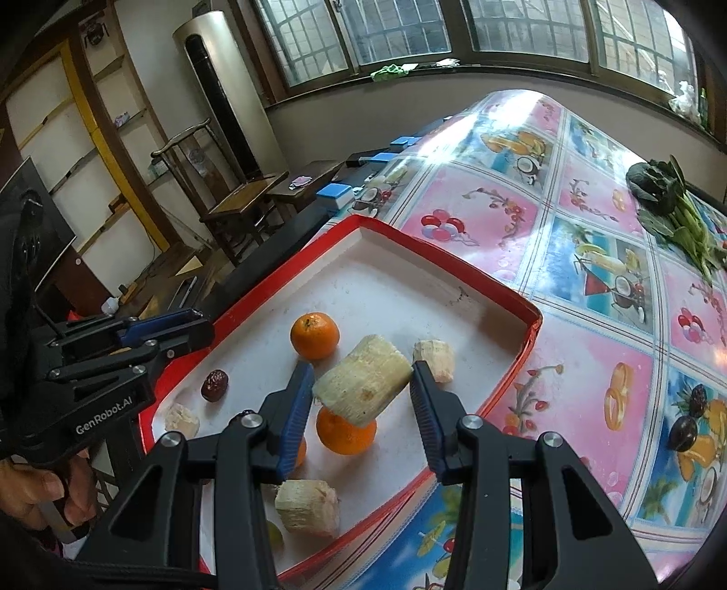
1. Camera's view: is rightward or leftward the way to push the pale sugarcane chunk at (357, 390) so it ends up touching the dark round blob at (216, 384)?
Leftward
2. Would swinging the camera left bring the dark round blob closer to the middle of the image?
Yes
3. If a sonar at the camera pinged, whose echo would come back first, the pale sugarcane chunk or the dark round blob?
The pale sugarcane chunk
4. After exchanging the positions of the pale sugarcane chunk and the dark round blob, would the camera see the dark round blob as the nearer of the two?
Yes
